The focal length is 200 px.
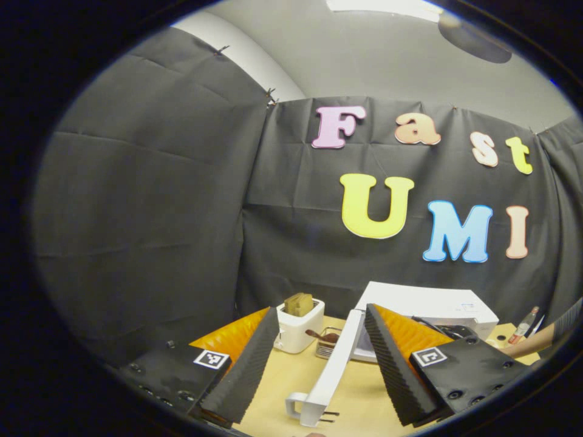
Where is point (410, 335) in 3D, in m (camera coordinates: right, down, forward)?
(0.069, 0.083, 0.081)

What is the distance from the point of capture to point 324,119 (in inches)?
39.58

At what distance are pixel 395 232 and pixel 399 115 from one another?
0.764 metres

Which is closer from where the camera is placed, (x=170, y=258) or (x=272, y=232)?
(x=170, y=258)

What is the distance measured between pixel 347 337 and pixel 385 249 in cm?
57.2

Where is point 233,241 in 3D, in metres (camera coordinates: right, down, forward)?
(-0.301, 0.131, 0.965)

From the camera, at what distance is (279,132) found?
1.080 meters

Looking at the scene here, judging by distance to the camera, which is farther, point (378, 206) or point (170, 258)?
point (378, 206)

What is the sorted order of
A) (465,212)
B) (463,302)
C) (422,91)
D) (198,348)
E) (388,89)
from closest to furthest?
(198,348)
(463,302)
(465,212)
(422,91)
(388,89)

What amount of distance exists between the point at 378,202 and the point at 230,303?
95.2 centimetres

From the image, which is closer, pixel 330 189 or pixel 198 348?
pixel 198 348

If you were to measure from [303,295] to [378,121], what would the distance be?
3.473 ft

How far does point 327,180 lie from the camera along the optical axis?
3.013 ft

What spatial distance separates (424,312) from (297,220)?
0.701 m

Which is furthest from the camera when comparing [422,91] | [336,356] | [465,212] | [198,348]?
[422,91]

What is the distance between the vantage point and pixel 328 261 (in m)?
0.855

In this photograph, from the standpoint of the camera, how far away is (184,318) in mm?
674

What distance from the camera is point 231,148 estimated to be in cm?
92.1

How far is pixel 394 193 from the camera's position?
31.32 inches

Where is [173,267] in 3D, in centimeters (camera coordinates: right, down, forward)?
(-49.3, 22.3, 67.2)

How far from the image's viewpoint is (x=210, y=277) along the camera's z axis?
32.44 inches

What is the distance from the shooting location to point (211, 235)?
0.843 meters

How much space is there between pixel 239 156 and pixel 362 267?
0.881 meters
